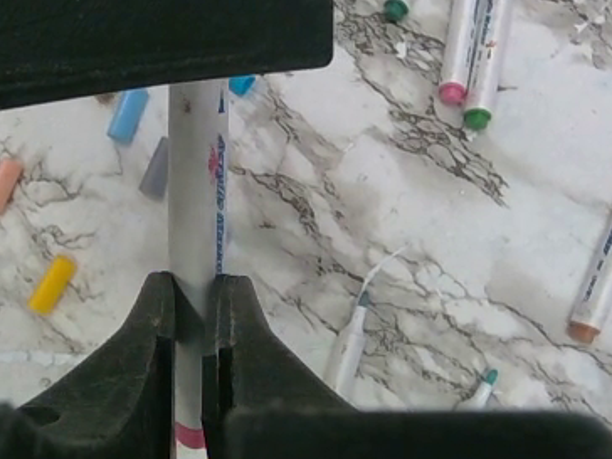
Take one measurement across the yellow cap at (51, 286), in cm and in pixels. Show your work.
True span: about 3.3 cm
Edges: (36, 312), (69, 257)
Apparent span = sqrt((69 - 36)^2 + (312 - 257)^2) = 64 px
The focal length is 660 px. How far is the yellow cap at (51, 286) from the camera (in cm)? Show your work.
Distance = focal length * true span / apparent span = 660 * 3.3 / 64 = 34.0 cm
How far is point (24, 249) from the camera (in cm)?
35.8
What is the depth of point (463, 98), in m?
0.324
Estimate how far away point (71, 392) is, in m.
0.082
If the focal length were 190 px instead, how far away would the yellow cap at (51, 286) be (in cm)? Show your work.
Distance = focal length * true span / apparent span = 190 * 3.3 / 64 = 9.8 cm
